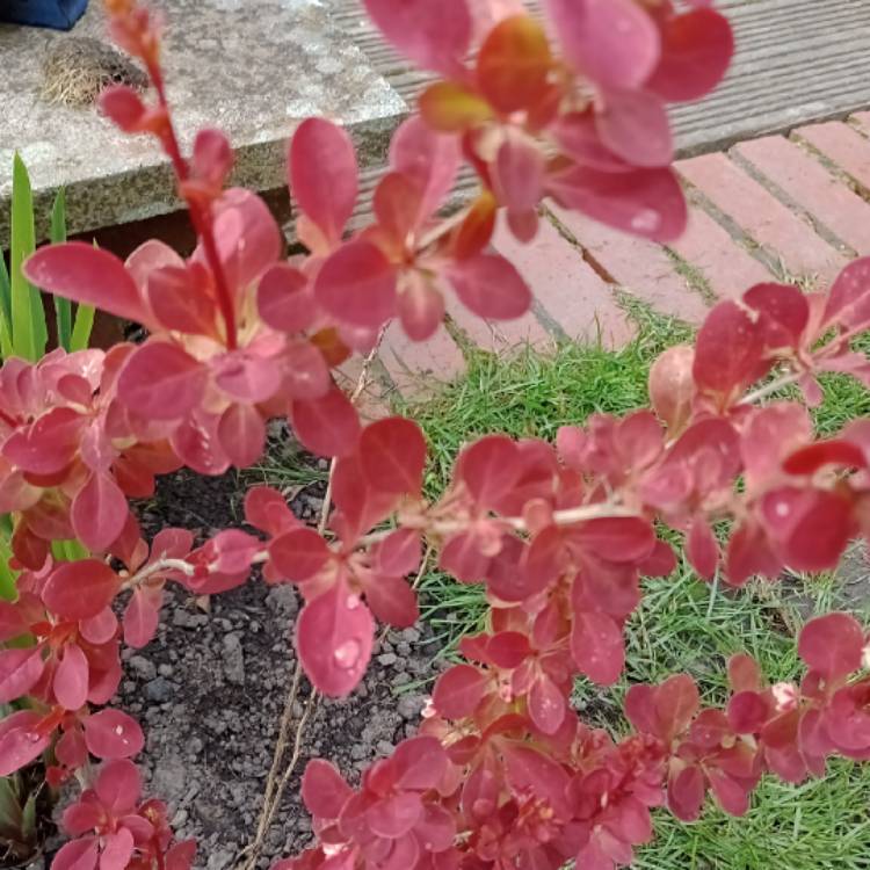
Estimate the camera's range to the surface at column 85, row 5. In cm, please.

141.5 centimeters

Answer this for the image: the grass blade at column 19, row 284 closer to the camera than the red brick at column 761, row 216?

yes

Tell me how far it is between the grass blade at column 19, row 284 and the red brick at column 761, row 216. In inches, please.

32.9 inches

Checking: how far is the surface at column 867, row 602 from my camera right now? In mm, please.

1255 millimeters

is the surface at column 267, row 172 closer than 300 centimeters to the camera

yes

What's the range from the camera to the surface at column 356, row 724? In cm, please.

112.9 centimeters

